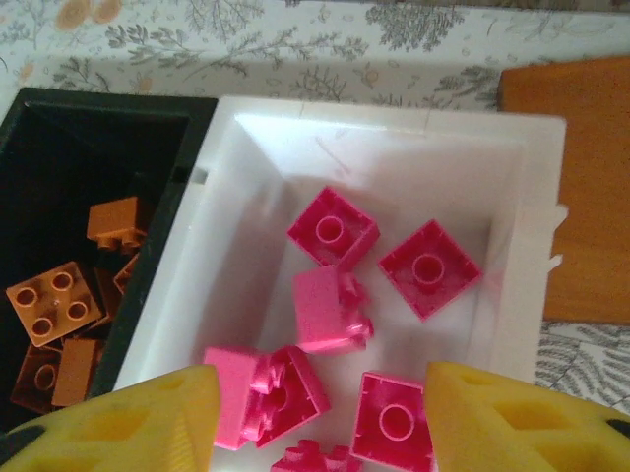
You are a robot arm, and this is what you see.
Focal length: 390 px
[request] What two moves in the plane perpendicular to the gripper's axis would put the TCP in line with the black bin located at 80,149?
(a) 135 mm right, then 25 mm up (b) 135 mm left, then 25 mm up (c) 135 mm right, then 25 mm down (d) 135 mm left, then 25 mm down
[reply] (b)
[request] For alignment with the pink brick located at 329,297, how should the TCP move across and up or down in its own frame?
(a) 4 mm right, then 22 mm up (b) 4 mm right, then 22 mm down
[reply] (b)
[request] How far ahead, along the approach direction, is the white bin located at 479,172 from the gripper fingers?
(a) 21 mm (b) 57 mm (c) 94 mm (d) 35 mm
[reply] (b)
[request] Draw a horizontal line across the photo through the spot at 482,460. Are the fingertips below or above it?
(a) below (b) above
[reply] (b)
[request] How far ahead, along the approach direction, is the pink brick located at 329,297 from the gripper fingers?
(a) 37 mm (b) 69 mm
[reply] (b)
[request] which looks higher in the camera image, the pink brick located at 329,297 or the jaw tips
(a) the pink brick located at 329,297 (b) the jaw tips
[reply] (a)
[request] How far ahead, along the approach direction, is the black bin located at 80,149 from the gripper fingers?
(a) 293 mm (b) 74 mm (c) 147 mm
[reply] (c)
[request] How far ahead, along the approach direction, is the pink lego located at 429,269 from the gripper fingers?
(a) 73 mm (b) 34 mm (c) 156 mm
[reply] (a)
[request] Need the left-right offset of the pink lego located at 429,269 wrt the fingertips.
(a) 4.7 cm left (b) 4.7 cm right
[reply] (b)
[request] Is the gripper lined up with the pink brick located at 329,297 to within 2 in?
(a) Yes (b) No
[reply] (a)
